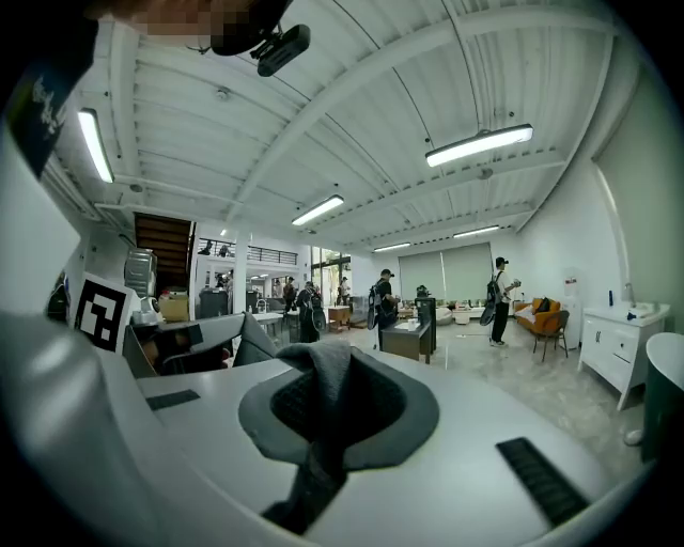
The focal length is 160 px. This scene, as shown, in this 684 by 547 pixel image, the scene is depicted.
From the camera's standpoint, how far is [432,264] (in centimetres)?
453.2

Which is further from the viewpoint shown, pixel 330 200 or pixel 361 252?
pixel 361 252

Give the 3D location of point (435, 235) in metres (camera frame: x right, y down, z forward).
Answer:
(2.639, -0.922, 4.220)

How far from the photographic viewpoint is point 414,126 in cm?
130.3

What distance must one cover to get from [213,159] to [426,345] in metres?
4.13

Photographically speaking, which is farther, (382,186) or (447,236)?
(447,236)

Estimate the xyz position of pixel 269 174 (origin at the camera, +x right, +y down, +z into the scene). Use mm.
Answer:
(-1057, -1344, 2031)

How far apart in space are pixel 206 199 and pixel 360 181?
2.80 metres

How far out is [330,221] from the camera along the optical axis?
3575mm

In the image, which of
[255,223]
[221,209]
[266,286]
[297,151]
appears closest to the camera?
[297,151]

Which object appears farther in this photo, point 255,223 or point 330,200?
point 255,223

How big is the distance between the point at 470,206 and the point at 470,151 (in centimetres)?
224.1

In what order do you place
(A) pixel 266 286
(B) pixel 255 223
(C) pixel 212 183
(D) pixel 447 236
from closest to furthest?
(C) pixel 212 183, (B) pixel 255 223, (D) pixel 447 236, (A) pixel 266 286

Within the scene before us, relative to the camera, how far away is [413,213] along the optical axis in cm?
331.6

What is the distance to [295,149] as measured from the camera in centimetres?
162.9

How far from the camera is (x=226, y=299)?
305.7cm

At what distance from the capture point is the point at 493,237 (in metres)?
3.59

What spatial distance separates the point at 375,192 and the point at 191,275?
12.659 ft

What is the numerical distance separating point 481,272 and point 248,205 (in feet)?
19.64

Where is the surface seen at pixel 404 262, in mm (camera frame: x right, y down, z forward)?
(1939, -175, 4929)

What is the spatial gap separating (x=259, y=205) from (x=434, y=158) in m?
2.97

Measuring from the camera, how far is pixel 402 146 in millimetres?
1606

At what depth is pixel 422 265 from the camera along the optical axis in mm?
4677
